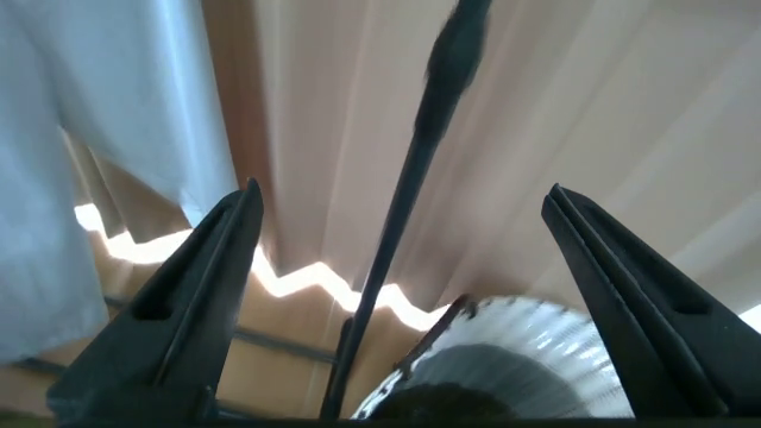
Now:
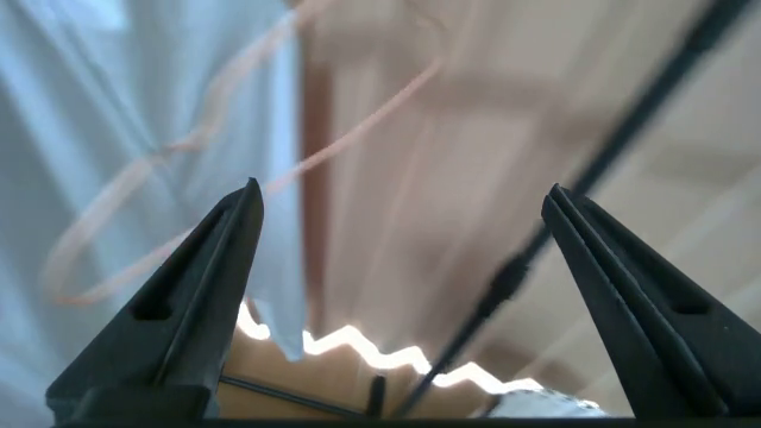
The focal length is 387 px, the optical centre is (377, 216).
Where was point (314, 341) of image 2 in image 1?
[277, 278]
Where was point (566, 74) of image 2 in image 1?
out of view
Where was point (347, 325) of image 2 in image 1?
[316, 261]
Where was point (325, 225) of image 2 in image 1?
[259, 108]
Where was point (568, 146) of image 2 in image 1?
out of view
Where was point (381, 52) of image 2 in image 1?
out of view
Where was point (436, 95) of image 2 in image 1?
out of view
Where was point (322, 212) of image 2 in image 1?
[252, 84]
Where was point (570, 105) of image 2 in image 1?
out of view
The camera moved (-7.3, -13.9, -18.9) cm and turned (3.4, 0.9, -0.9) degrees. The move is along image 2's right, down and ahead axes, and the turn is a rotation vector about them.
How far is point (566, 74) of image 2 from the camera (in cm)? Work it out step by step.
In image 1: out of view, so can't triangulate
Depth by eye ≈ 49.0 cm
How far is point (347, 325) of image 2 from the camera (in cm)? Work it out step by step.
In image 1: (316, 261)
Lens distortion: small
With the camera's turn undone = (316, 261) rotated by (-3.4, -0.9, 0.9) degrees = (308, 284)
Parallax in y = 284 - 325 = -41 px
Pixels from centre = 284 - 216 = 68 px
Depth = (focal length * move down - pixels from centre * move ahead) / parallax = (387 * (-13.9) - 68 * (-18.9)) / (-41) = (-5379.3 - (-1285.2)) / (-41) = -4094.1 / (-41) = 99.9 cm
